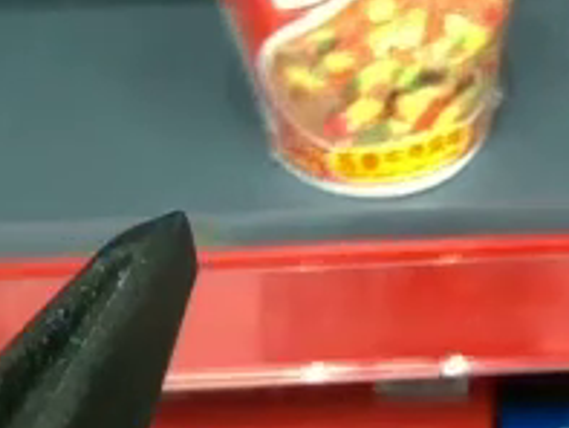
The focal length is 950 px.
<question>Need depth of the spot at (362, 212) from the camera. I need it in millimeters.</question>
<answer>275 millimeters</answer>
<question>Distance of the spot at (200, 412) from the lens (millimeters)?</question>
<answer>568 millimeters</answer>
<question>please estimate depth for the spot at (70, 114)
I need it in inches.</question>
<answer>13.2 inches</answer>
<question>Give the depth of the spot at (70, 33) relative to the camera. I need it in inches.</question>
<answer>14.8 inches</answer>
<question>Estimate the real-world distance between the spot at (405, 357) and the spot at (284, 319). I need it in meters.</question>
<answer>0.036 meters</answer>
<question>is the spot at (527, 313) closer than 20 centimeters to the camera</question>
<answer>no</answer>
